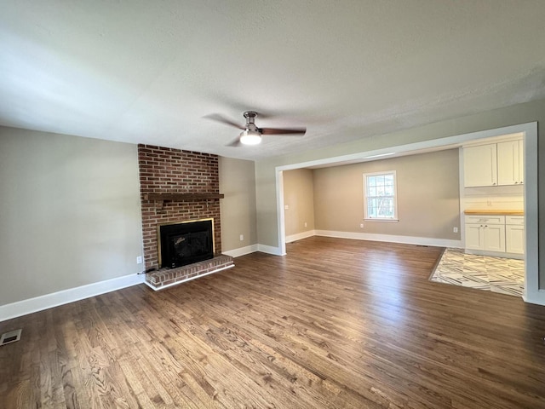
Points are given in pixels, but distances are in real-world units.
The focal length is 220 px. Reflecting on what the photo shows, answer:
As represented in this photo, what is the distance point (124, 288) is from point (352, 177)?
21.1ft

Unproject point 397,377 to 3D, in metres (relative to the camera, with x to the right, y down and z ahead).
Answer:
(0.96, 1.34, 1.69)

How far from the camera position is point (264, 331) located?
238 cm

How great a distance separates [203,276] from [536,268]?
483 centimetres

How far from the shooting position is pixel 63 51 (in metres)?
1.49

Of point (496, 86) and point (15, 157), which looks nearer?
point (496, 86)

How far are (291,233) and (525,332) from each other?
5394mm

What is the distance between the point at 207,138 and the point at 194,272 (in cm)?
245

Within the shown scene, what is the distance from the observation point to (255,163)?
19.5ft

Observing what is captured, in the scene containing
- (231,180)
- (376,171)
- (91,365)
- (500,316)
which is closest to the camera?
(91,365)

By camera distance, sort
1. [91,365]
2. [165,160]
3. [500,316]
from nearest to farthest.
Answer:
1. [91,365]
2. [500,316]
3. [165,160]

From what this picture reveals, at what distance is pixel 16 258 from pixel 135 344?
2.27 metres

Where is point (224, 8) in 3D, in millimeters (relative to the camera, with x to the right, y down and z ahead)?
(-263, -1068, 1197)

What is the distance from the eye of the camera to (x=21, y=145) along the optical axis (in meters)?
2.99

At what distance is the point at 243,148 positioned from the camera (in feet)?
14.5

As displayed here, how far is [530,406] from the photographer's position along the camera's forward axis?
142 cm

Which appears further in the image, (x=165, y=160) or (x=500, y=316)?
(x=165, y=160)

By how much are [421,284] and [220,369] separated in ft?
10.4

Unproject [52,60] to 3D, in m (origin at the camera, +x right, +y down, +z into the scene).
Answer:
(-1.58, -1.04, 1.58)

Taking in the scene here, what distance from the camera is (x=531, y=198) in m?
2.69

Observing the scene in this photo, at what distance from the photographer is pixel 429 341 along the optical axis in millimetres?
2098

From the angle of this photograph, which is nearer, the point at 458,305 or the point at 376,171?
the point at 458,305

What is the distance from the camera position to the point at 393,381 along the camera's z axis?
5.45 ft
